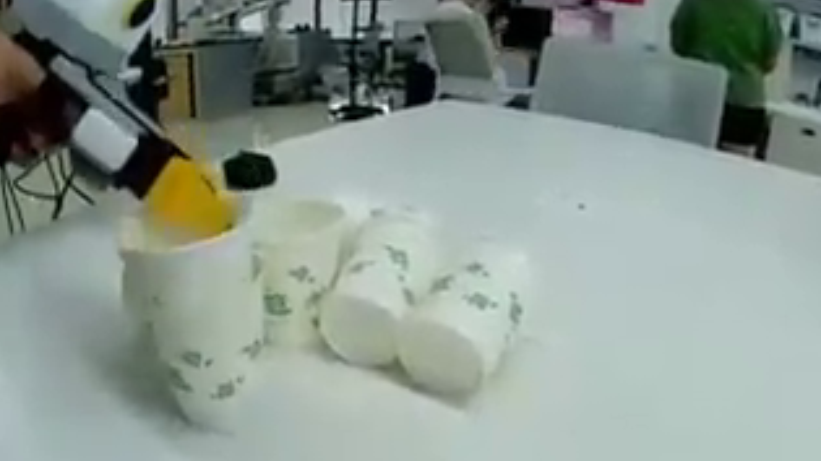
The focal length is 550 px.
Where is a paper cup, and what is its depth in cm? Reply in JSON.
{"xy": [460, 337], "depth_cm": 28.8}
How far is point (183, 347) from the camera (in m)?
0.241
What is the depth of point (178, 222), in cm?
24.9
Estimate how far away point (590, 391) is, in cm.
32.3
